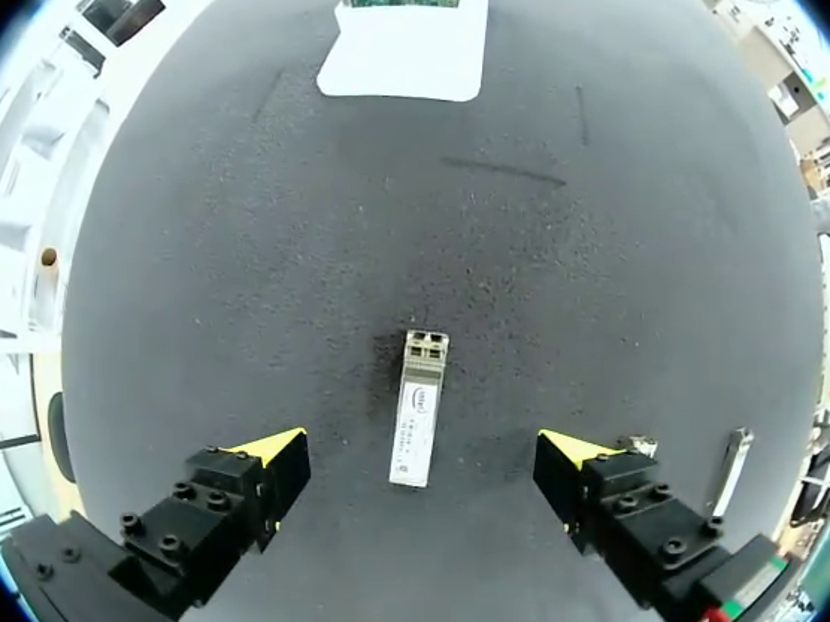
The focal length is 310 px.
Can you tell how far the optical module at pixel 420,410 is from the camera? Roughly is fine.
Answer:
11 centimetres
